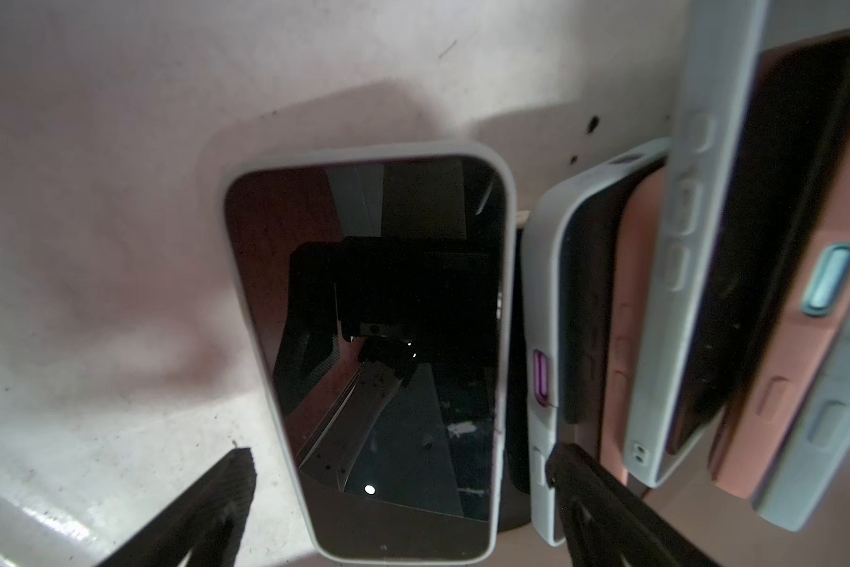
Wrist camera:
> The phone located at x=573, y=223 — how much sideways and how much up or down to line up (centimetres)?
right by 4.2 cm and up by 6.4 cm
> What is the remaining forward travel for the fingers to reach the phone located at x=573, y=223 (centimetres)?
~1.5 cm
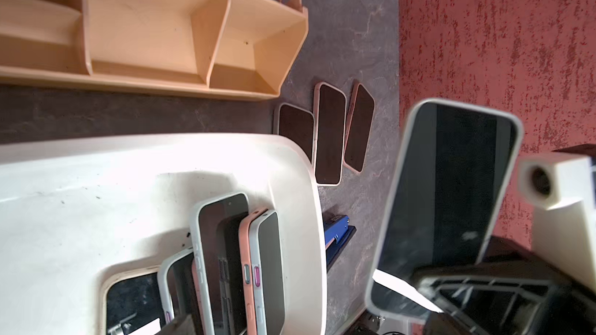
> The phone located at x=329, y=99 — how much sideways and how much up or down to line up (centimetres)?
right by 3.0 cm and up by 2.5 cm
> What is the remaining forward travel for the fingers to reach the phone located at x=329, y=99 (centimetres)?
~35.8 cm
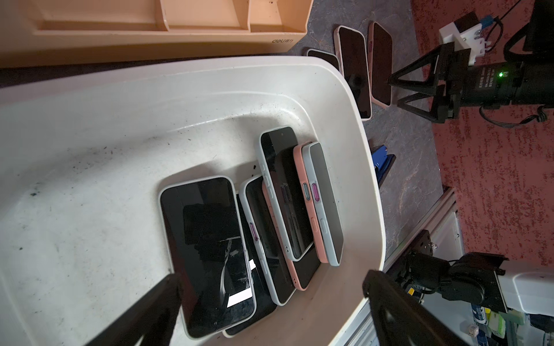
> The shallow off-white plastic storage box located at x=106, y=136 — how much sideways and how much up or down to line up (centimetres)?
left by 14.5 cm and up by 3.8 cm
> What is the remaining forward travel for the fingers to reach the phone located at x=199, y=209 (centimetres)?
~9.8 cm
